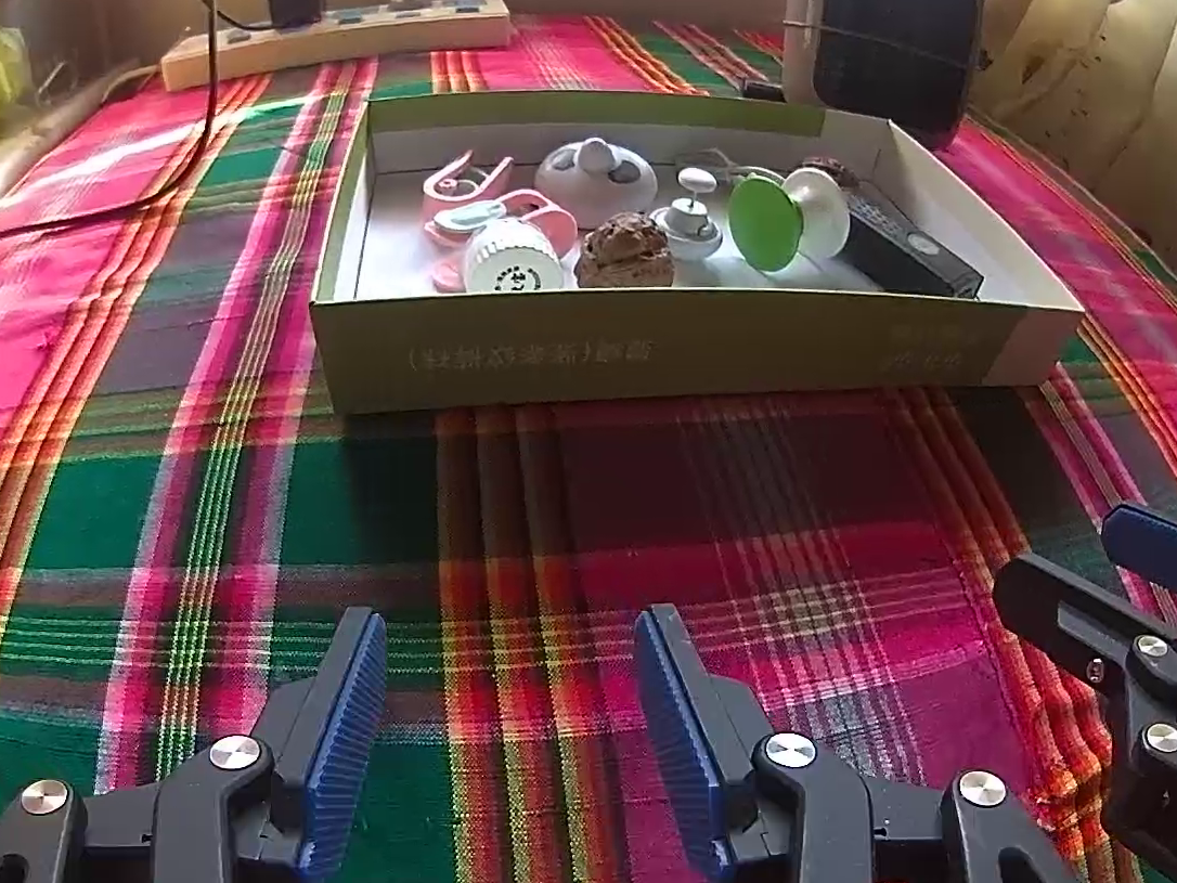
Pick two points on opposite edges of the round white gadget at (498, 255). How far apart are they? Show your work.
Actual size ≈ 2.6 cm
Edges: (463, 255), (557, 255)
Size in the image = 557 - 463 = 94 px
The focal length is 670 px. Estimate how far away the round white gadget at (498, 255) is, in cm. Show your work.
Distance from the camera = focal length · actual size / size in the image = 670 · 2.6 / 94 = 18.5 cm
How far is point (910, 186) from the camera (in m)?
0.243
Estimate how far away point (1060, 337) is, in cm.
16.3
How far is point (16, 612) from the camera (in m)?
0.131
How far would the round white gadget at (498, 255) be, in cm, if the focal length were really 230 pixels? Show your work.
Distance from the camera = focal length · actual size / size in the image = 230 · 2.6 / 94 = 6.4 cm
